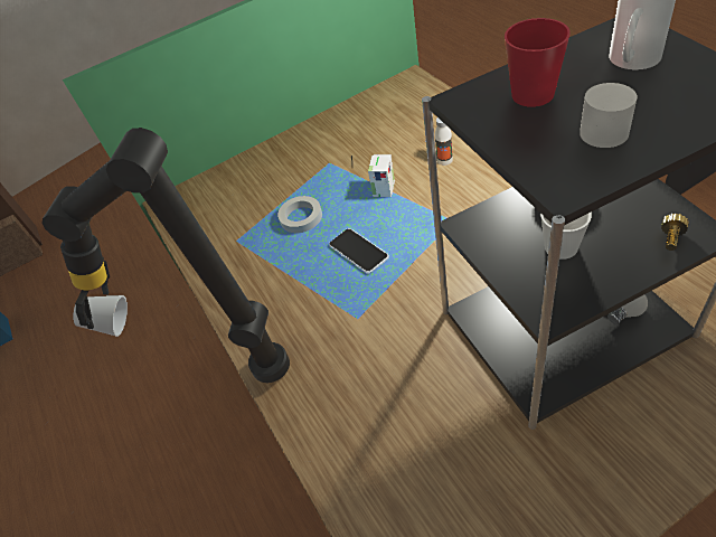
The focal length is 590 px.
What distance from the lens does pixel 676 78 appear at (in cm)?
81.8

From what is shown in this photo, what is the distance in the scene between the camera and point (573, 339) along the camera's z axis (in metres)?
1.180

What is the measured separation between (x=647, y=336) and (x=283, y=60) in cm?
119.0

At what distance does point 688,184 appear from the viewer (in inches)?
91.79

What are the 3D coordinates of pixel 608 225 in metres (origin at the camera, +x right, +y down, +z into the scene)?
(0.428, -0.074, 1.012)

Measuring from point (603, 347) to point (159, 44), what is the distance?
4.114 feet

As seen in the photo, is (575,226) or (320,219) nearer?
(575,226)

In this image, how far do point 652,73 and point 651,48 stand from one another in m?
0.034

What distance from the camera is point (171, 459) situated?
198.1 centimetres

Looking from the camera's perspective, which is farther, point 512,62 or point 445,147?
point 445,147

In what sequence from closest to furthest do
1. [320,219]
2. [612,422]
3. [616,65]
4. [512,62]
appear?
[512,62]
[616,65]
[612,422]
[320,219]

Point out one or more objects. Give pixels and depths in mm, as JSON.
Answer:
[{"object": "cup", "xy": [535, 65], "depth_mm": 772}, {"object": "bolt", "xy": [674, 228], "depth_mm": 951}, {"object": "bottle", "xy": [443, 143], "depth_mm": 1549}]

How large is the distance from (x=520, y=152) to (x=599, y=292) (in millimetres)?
295

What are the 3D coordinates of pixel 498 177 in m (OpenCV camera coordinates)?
(0.366, -0.238, 1.540)

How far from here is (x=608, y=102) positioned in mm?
723

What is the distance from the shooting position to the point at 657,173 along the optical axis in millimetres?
716

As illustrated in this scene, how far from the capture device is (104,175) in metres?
0.871

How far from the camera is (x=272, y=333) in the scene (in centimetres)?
133.3
